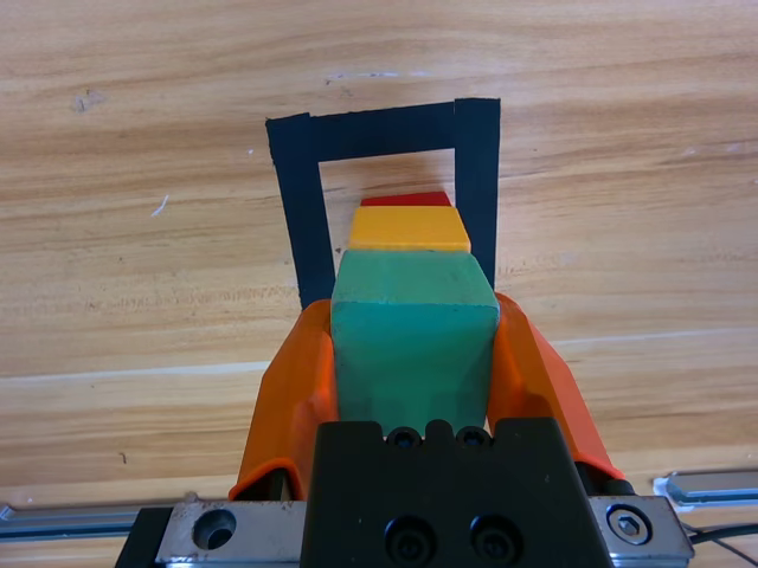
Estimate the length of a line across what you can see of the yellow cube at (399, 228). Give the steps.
True span ≈ 3.8 cm
Edge pixels: (351, 228), (464, 228)
Span in pixels = 464 - 351 = 113 px
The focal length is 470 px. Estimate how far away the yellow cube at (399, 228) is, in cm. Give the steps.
Distance = focal length * true span / span in pixels = 470 * 3.8 / 113 = 15.8 cm
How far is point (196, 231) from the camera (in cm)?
22.9
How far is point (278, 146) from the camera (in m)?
0.210
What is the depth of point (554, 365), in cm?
10.6
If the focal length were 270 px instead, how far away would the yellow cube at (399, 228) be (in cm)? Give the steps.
Distance = focal length * true span / span in pixels = 270 * 3.8 / 113 = 9.1 cm
